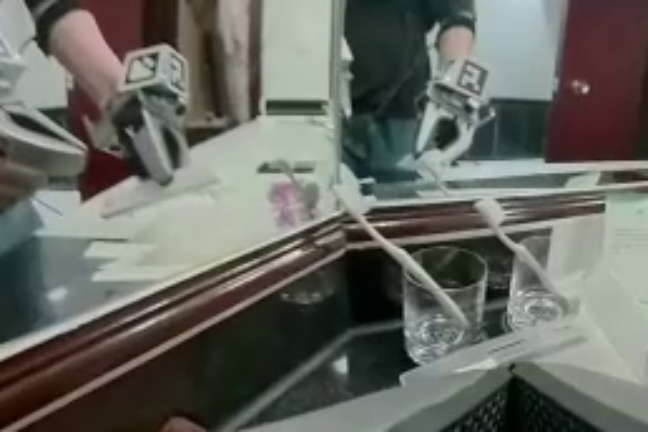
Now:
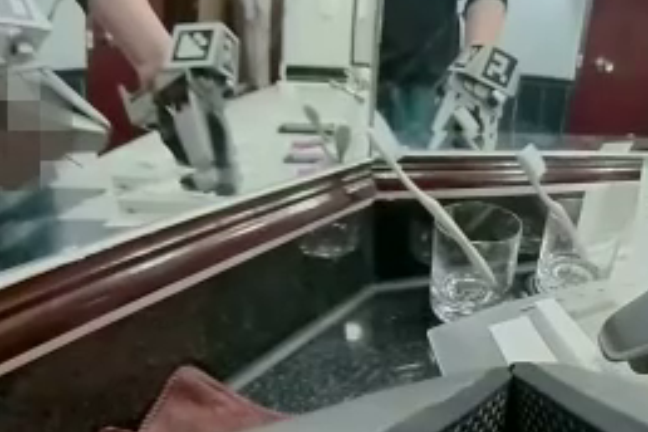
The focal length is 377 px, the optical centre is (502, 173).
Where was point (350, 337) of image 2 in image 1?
[337, 372]
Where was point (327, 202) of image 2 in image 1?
[301, 256]
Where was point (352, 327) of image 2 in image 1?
[332, 371]
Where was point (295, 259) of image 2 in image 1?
[273, 313]
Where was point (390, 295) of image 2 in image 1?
[366, 338]
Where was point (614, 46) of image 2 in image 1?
[589, 66]
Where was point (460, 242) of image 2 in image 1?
[428, 286]
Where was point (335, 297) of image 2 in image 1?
[314, 344]
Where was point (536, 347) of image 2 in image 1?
hidden
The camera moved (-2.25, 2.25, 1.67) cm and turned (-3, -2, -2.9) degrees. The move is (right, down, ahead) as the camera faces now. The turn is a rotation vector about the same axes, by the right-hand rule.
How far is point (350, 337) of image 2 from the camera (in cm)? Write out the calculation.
Same point in image 1: (337, 372)
Lens distortion: too large to triangulate
Depth ≈ 28.5 cm
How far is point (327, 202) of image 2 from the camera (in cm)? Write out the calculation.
Same point in image 1: (301, 256)
Lens distortion: too large to triangulate
Depth ≈ 26.9 cm
